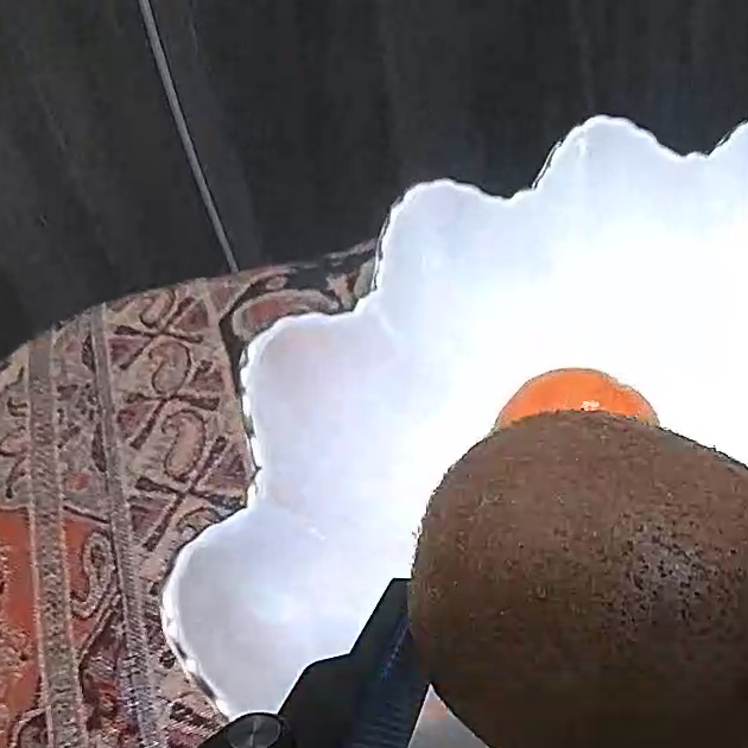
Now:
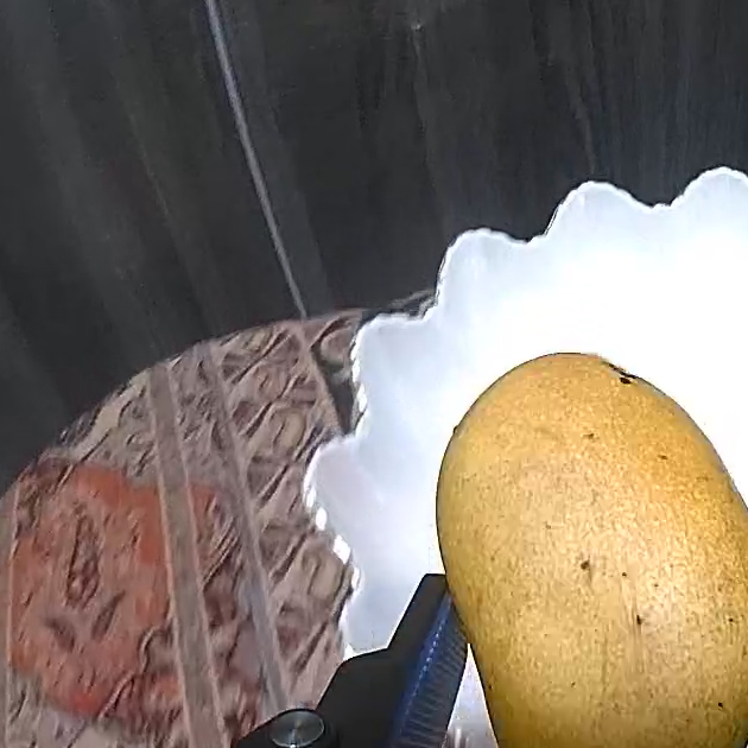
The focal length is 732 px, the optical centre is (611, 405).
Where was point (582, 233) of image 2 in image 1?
[582, 188]
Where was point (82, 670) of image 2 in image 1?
out of view
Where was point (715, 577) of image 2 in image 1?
moved
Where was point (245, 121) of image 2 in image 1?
[157, 30]
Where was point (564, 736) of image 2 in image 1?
moved
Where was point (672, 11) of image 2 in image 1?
out of view
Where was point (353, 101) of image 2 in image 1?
[294, 3]
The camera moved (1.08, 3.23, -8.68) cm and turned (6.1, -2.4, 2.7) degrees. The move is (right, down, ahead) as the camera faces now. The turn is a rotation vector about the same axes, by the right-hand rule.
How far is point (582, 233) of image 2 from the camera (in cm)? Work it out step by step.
Match in image 1: (582, 188)
Lens distortion: small
With the camera's turn undone = (582, 188) rotated by (-6.1, 2.4, -2.7) degrees = (605, 271)
Shift in y = 271 - 233 = 38 px
Pixels from centre = 271 - 405 = -134 px
Depth = (focal length * move down - pixels from centre * move ahead) / shift = (732 * 3.23 - (-134) * (-8.68)) / 38 = (2364.36 - 1163.12) / 38 = 1201.24 / 38 = 31.6 cm
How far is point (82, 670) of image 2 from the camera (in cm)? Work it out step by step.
Match in image 1: out of view, so can't triangulate
Depth by eye: about 22.0 cm
